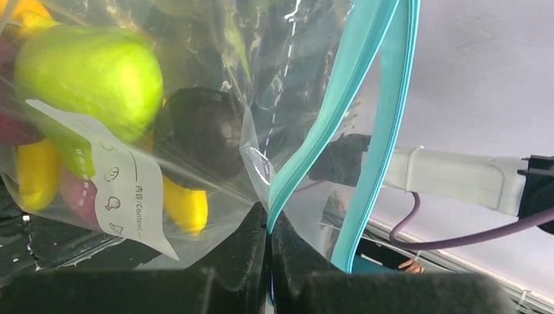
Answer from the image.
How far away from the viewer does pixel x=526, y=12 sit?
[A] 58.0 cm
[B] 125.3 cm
A

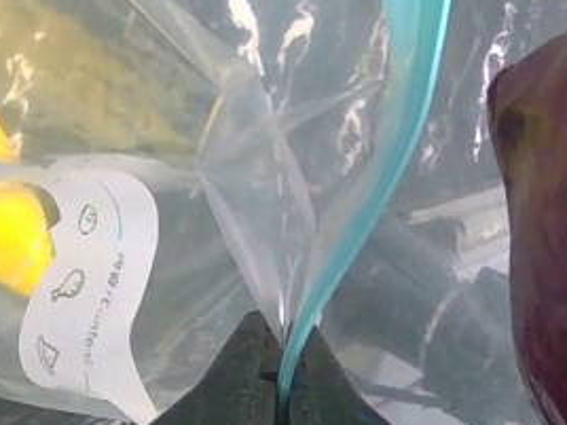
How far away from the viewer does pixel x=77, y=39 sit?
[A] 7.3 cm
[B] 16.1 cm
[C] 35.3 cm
C

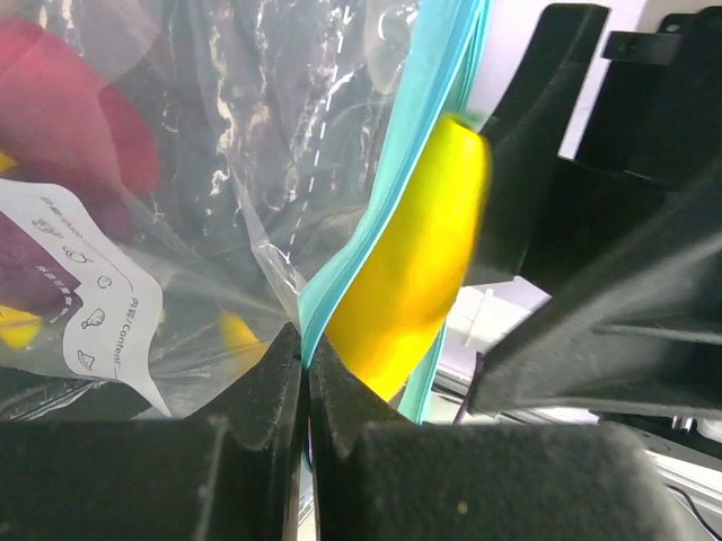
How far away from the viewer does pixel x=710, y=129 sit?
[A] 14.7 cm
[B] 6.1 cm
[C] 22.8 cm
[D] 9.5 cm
A

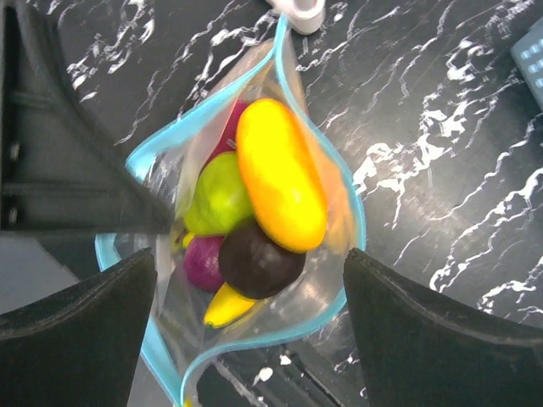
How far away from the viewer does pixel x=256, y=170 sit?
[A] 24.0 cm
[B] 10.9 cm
A

